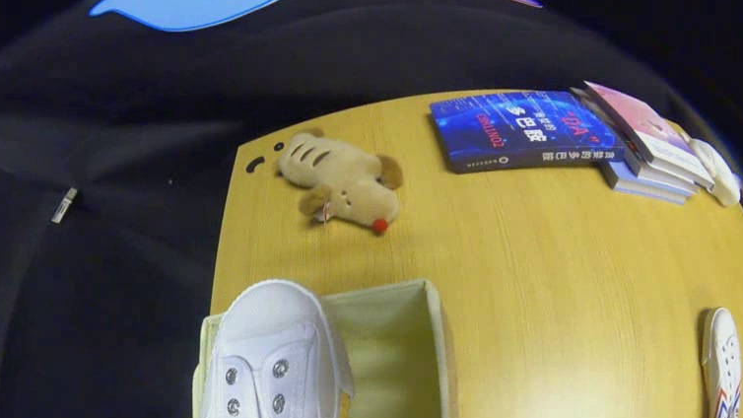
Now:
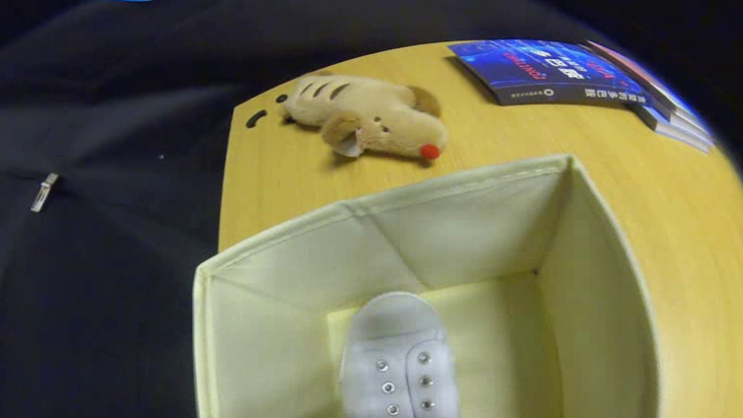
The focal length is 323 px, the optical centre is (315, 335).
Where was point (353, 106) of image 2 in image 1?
[327, 179]
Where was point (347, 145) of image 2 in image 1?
[317, 214]
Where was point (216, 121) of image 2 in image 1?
[222, 155]
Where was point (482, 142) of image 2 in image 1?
[428, 213]
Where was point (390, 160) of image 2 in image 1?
[352, 226]
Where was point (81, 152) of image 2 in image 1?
[100, 170]
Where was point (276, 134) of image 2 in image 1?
[269, 184]
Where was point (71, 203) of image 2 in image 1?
[88, 218]
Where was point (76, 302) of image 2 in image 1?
[86, 310]
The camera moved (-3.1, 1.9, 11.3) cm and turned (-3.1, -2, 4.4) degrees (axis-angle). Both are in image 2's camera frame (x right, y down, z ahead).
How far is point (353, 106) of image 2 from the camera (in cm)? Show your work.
In image 1: (327, 179)
Lens distortion: too large to triangulate
Depth by eye ≈ 26.4 cm
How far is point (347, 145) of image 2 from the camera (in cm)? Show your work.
In image 1: (317, 214)
Lens distortion: too large to triangulate
Depth by eye ≈ 27.2 cm
